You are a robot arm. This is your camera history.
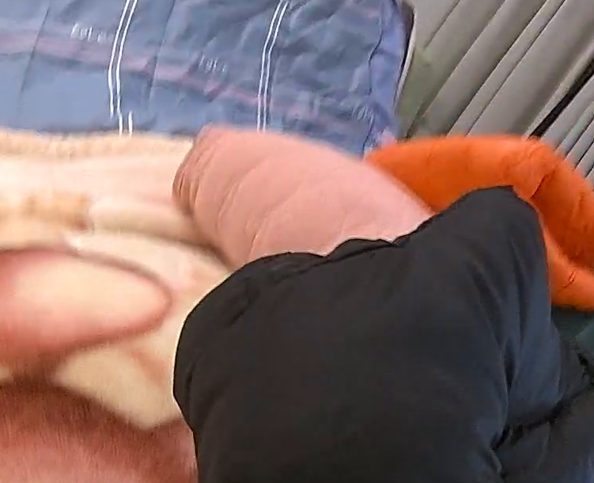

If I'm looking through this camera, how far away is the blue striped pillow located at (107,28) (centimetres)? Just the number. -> 75.8
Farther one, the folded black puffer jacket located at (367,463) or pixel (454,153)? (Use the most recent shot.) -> pixel (454,153)
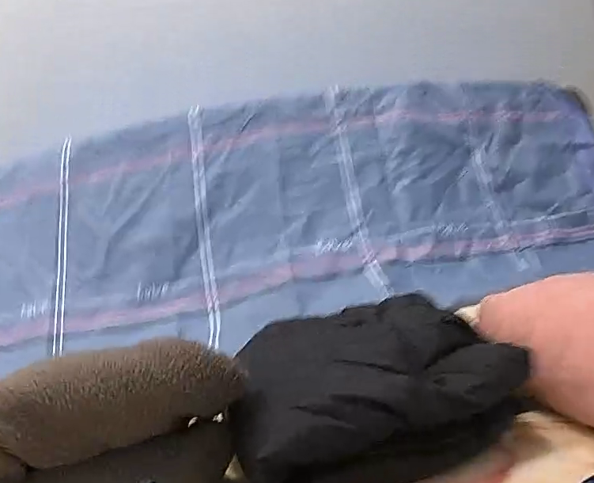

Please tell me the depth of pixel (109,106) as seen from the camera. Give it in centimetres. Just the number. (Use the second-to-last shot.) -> 67.0
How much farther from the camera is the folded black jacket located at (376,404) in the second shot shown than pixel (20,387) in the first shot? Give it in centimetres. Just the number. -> 13.1
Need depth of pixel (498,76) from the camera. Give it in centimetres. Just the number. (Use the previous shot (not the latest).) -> 131.6
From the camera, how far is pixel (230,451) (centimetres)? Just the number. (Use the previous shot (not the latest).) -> 8.7
